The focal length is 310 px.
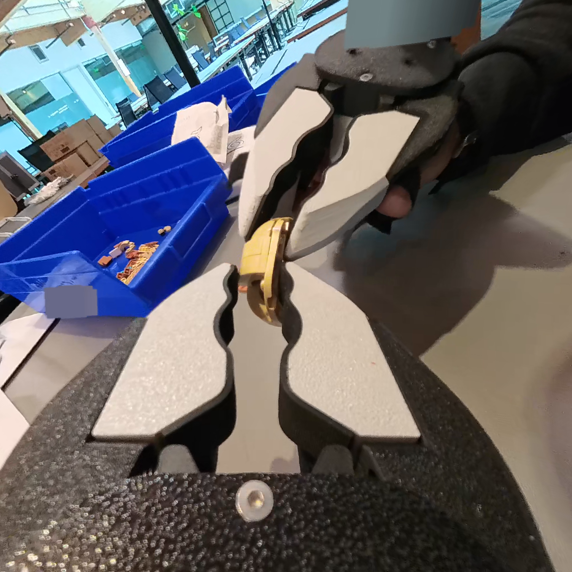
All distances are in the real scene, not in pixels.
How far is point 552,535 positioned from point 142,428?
14.8cm

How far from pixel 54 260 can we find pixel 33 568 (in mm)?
283

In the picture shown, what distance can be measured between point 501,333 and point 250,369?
5.90 inches

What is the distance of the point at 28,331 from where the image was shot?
15.88 inches

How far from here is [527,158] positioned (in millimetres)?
265

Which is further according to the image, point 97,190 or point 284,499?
point 97,190

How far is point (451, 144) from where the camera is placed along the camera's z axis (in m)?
0.23

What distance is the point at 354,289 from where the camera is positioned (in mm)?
235

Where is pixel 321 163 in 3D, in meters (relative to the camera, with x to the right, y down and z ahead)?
(0.020, -0.074, 0.192)

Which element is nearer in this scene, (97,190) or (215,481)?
(215,481)

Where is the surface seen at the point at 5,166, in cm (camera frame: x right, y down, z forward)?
(-219.6, -93.0, 221.7)

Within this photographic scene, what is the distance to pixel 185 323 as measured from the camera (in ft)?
0.29

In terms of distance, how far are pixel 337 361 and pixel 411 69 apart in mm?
159

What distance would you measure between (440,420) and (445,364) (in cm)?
11.7

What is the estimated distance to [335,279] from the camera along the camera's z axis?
250 mm

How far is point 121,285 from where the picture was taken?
257 millimetres

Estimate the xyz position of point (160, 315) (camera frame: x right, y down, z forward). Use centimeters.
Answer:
(-3.9, 0.9, 9.1)

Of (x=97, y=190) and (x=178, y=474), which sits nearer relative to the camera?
(x=178, y=474)

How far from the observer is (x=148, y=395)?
67 millimetres

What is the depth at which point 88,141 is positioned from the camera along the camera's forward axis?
2.29 metres

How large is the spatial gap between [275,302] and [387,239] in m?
0.17
